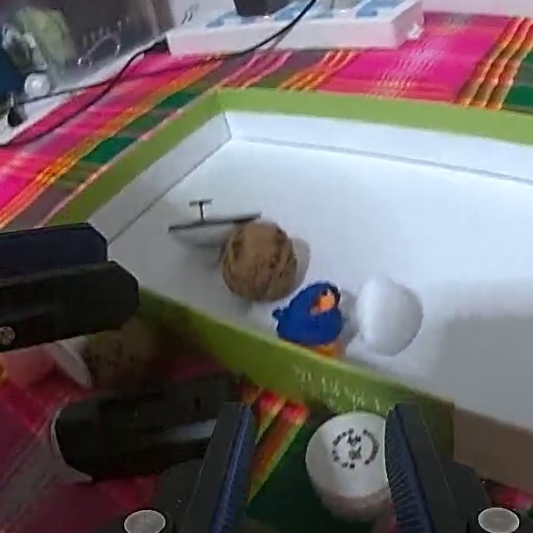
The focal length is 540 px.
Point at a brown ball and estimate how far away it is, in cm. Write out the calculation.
Location: (257, 262)
Endpoints: (259, 222), (259, 301)
Size in pixels = 301 - 222 = 79 px
True size ≈ 3.0 cm
Distance = focal length · true size / size in pixels = 540 · 3.0 / 79 = 20.5 cm
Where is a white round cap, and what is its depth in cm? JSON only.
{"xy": [345, 456], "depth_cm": 13.9}
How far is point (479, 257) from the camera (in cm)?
20.8
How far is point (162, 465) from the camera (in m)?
0.160
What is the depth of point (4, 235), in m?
0.146
